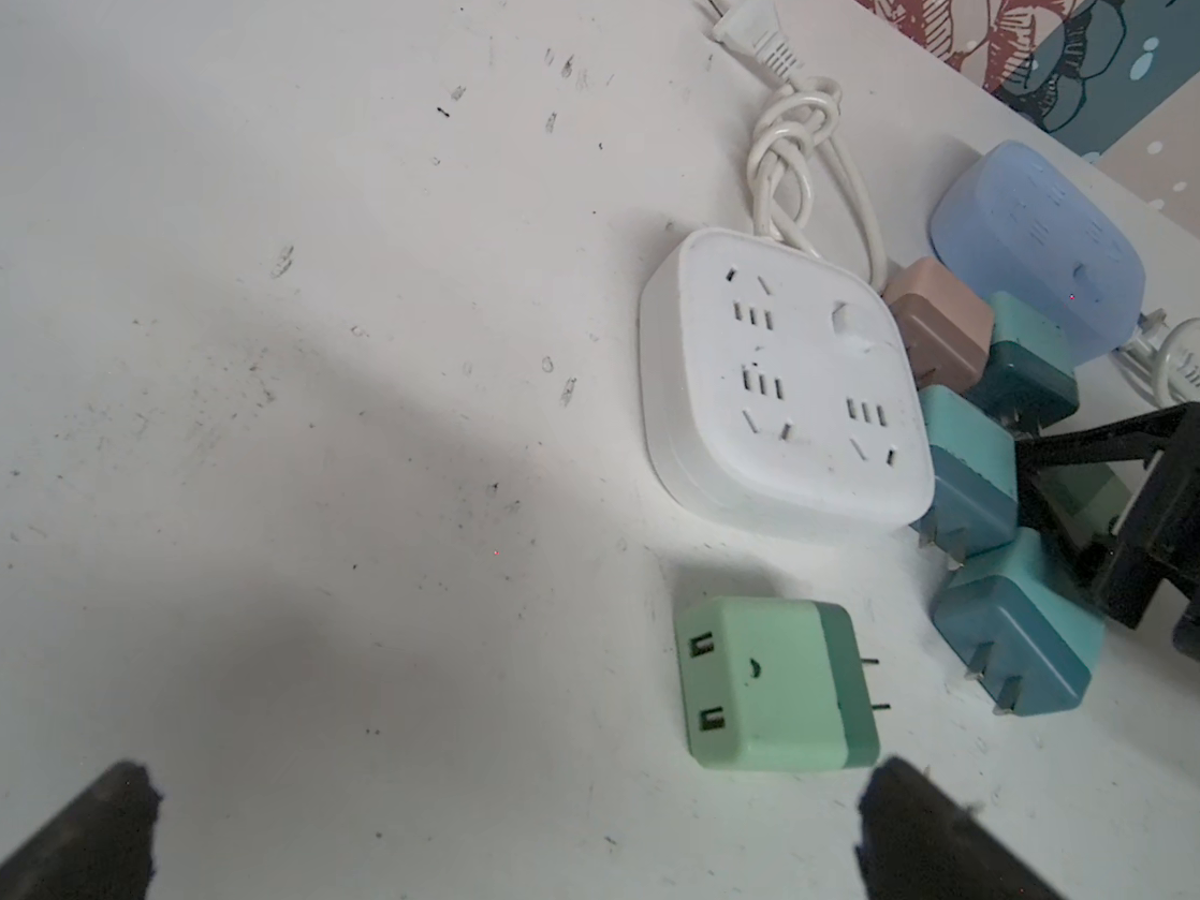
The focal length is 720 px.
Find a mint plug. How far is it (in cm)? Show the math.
Pixel: (772, 699)
Endpoints: (682, 684), (866, 684)
Apparent span = 866 − 682 = 184 px
Actual span ≈ 5.0 cm
Depth = focal length × actual span ÷ apparent span = 720 × 5.0 ÷ 184 = 19.6 cm
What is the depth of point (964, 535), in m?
0.259
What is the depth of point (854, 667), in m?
0.201
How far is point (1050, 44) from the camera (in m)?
0.466
